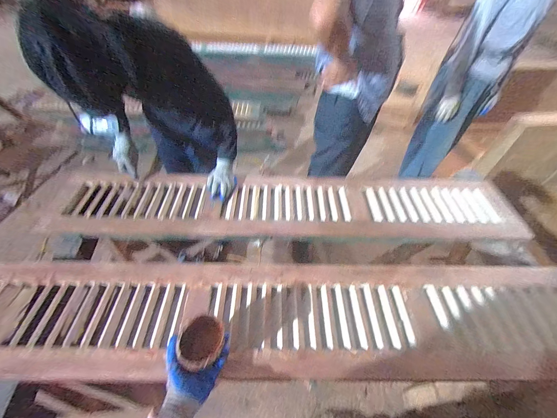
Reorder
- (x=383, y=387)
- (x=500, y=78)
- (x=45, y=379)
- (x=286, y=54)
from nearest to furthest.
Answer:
1. (x=45, y=379)
2. (x=383, y=387)
3. (x=500, y=78)
4. (x=286, y=54)

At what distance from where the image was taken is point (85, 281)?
0.642 meters

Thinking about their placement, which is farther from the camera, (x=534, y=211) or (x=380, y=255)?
(x=534, y=211)

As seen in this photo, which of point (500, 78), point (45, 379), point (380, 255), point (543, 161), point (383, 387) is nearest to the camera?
point (45, 379)

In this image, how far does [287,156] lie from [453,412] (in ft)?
6.116

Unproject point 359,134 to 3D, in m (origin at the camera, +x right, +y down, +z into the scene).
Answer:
(0.338, -0.311, 1.022)

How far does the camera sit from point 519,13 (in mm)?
1092

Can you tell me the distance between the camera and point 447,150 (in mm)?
1517

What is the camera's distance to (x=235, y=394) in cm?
107.6

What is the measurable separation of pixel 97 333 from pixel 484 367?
35.54 inches

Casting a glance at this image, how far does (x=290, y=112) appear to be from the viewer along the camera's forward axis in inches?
101.26

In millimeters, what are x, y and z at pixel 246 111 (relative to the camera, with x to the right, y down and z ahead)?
(-272, -821, 2066)

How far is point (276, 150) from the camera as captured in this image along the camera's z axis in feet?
7.115

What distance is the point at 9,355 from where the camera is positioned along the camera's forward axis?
1.768 feet

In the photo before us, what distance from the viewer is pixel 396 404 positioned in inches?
41.84

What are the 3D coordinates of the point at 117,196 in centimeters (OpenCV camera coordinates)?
(-56.7, -4.4, 86.3)

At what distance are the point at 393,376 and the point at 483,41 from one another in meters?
1.500

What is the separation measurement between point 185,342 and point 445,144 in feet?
5.509

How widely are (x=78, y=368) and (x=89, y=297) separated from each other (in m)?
0.162

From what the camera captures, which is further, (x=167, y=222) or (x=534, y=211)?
(x=534, y=211)

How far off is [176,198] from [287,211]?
396 mm

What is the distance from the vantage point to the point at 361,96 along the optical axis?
2.937 ft

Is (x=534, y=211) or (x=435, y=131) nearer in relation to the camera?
(x=435, y=131)
